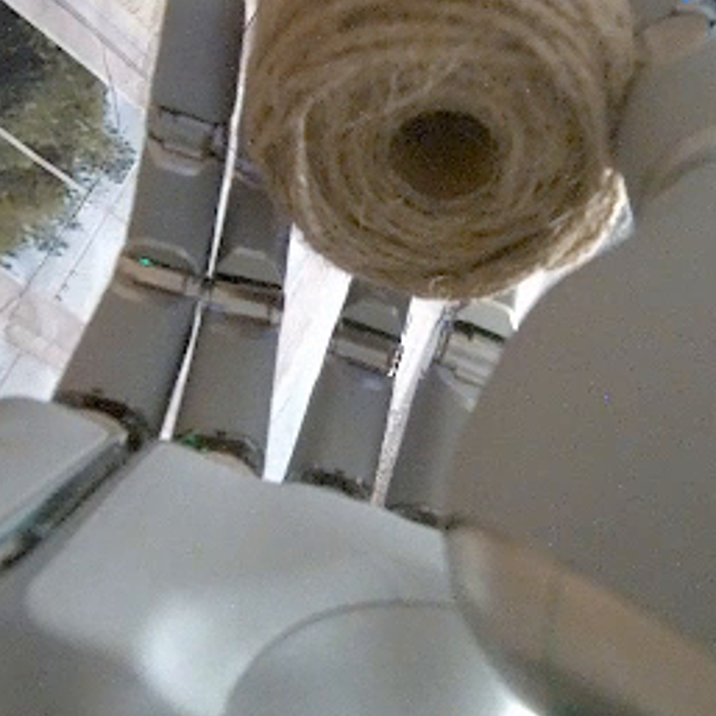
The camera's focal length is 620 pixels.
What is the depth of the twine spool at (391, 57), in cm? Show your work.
Actual span ≈ 5.5 cm
Edge pixels: (249, 57), (633, 57)
Span in pixels = 633 − 249 = 384 px
Depth = focal length × actual span ÷ span in pixels = 620 × 5.5 ÷ 384 = 8.9 cm
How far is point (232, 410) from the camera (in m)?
0.116
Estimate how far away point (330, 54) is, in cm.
8.5
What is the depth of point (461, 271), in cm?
11.0
